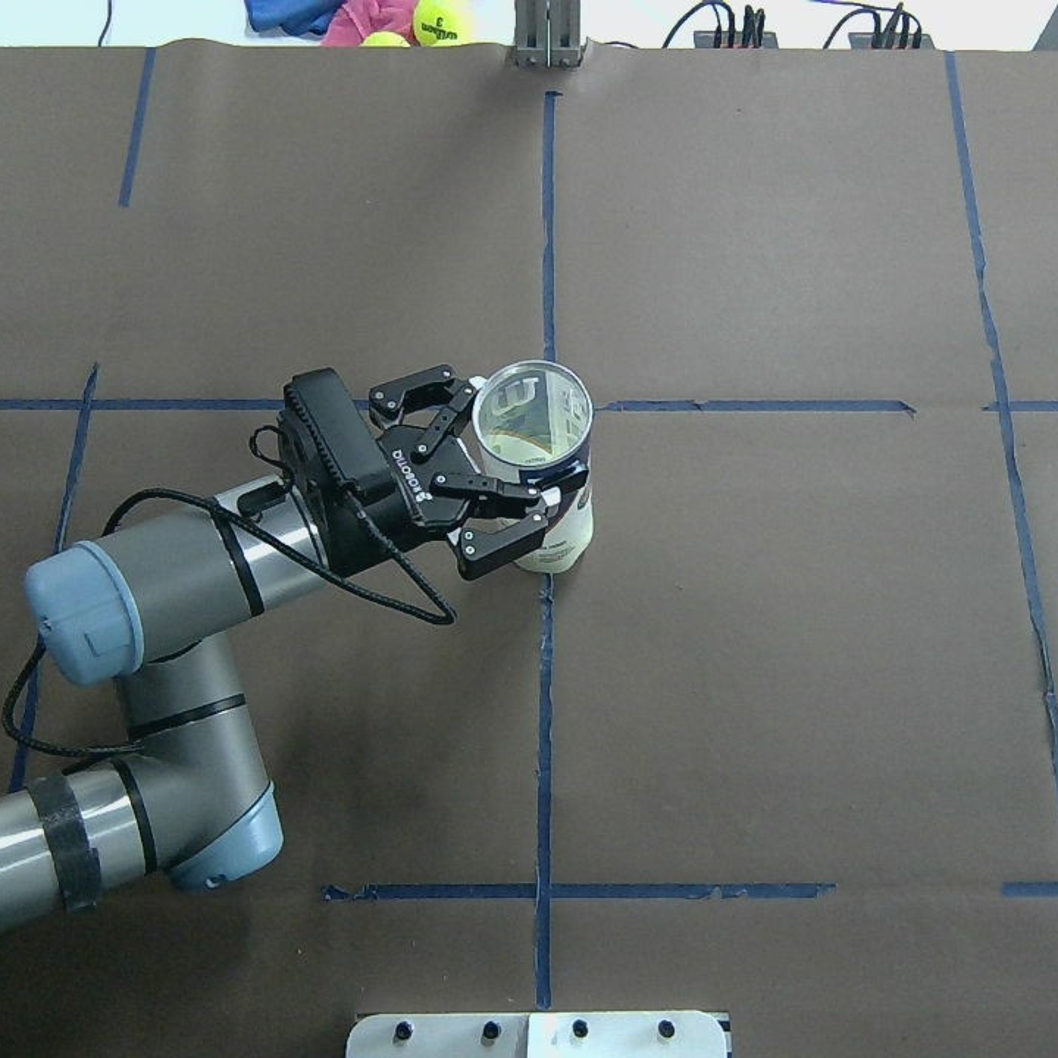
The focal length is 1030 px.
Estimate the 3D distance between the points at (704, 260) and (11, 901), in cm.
73.5
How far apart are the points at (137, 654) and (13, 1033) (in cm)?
35.3
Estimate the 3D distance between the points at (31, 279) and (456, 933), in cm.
68.7
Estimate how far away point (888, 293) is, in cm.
94.1
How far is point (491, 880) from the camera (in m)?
0.759
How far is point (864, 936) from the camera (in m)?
0.747
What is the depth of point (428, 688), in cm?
81.2
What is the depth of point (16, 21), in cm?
119.2
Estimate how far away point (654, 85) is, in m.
1.025
